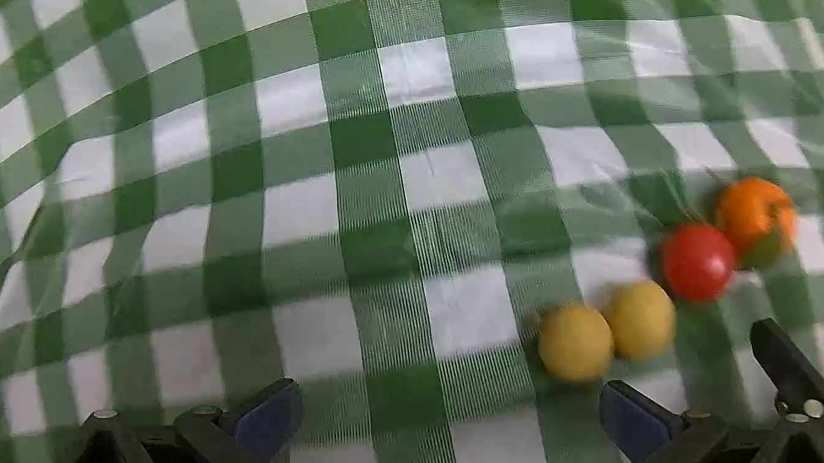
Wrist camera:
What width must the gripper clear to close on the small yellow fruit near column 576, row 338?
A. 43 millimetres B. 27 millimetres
B.
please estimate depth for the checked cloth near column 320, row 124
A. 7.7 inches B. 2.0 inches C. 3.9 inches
A.
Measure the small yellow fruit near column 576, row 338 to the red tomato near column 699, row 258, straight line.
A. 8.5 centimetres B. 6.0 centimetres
B.
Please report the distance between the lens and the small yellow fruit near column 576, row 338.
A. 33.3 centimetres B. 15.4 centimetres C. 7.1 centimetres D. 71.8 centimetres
B.
